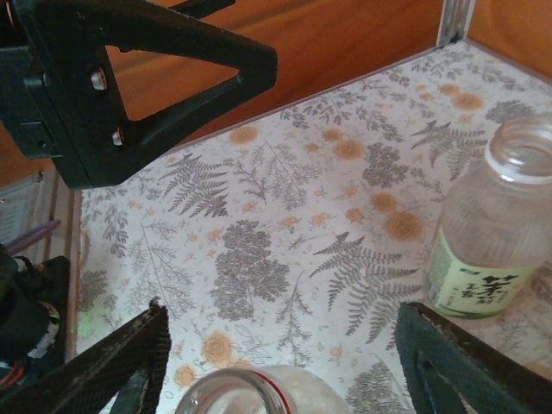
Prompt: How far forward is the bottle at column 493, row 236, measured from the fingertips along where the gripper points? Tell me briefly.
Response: Something like 10.0 cm.

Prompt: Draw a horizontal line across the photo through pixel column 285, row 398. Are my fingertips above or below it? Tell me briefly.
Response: The fingertips appear above pixel column 285, row 398 in the photo.

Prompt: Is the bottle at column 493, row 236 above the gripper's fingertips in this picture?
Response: Yes.

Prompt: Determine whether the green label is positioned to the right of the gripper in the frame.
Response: Yes.

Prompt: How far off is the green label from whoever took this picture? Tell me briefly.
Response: Maybe 24.2 cm.

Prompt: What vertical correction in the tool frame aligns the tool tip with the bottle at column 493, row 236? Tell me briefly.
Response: You'd move 3.2 cm down.

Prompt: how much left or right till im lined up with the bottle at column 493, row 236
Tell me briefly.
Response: Roughly 12.7 cm right for the bottle at column 493, row 236.

